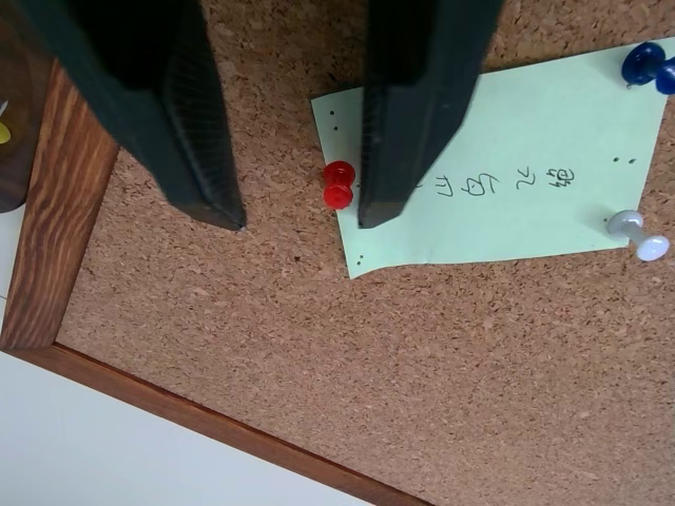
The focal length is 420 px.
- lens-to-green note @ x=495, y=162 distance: 9.7 cm
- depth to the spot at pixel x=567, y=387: 14.5 cm
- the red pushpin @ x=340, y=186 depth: 9.5 cm
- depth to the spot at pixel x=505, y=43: 8.4 cm
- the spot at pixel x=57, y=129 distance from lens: 10.3 cm
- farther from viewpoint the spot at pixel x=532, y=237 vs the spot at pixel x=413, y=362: The spot at pixel x=413, y=362
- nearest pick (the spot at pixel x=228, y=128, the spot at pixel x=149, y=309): The spot at pixel x=228, y=128
